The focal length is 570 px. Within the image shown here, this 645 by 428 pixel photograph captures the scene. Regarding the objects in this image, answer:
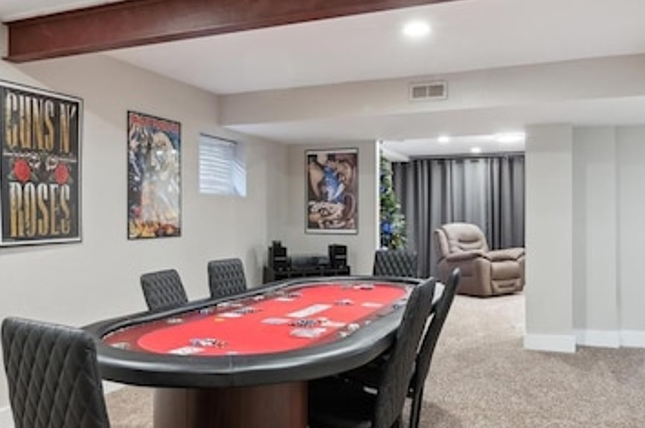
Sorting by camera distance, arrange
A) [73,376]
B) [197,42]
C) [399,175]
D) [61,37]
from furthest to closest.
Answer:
[399,175]
[197,42]
[61,37]
[73,376]

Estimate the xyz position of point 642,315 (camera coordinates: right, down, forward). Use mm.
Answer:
(3040, 971, 5451)

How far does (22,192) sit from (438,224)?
24.1 feet

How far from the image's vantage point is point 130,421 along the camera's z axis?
3488 mm

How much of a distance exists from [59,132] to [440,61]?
2.73 meters

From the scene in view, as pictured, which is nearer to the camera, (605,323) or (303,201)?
(605,323)

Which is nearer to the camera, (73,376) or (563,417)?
(73,376)

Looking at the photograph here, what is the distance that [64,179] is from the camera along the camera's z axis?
3.76 m

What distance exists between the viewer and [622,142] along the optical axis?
5.46 meters

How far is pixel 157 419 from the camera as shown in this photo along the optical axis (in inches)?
80.9

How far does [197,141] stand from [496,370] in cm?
325

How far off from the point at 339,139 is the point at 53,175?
132 inches

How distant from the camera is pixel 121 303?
4.28 metres

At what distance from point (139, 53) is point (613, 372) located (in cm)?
442

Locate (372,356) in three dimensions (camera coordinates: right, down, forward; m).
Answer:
(0.18, 0.51, 2.05)

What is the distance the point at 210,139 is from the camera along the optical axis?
5.45m

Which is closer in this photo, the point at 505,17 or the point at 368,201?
the point at 505,17

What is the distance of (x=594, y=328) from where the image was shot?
18.0 ft

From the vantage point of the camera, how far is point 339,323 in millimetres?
2603

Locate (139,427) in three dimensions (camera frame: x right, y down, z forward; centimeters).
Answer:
(-110, 128, 340)

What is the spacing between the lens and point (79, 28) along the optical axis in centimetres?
321

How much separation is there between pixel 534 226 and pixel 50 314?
163 inches

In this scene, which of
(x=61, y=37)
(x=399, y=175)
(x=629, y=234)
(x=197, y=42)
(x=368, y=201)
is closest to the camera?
(x=61, y=37)
